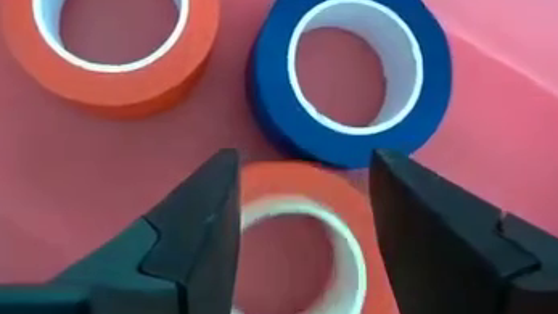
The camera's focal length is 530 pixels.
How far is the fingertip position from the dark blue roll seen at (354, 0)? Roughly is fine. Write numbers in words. Eight centimetres.
